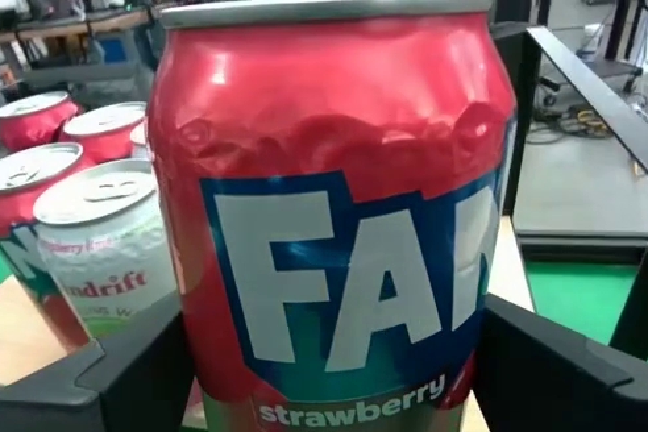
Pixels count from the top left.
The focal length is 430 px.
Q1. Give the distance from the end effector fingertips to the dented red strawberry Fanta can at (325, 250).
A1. Around 5.2 centimeters, I'd say.

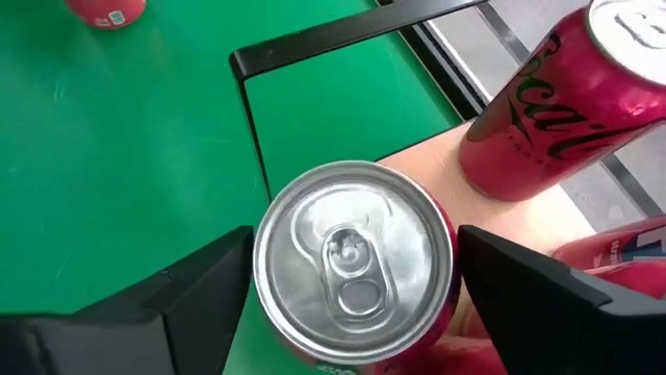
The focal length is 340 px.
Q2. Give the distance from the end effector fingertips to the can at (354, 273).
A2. Around 1.9 centimeters, I'd say.

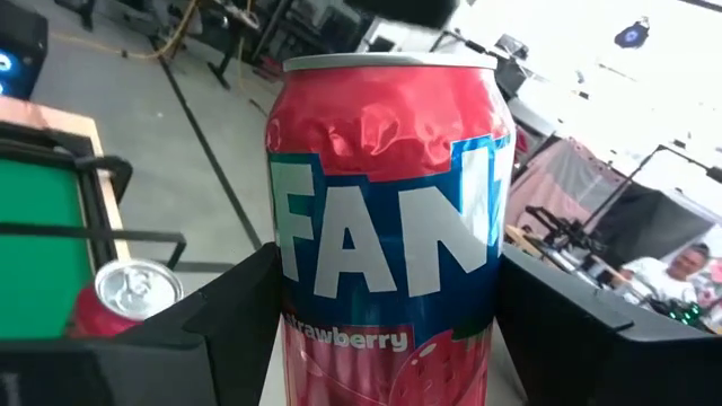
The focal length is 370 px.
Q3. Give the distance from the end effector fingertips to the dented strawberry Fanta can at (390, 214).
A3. Around 3.7 centimeters, I'd say.

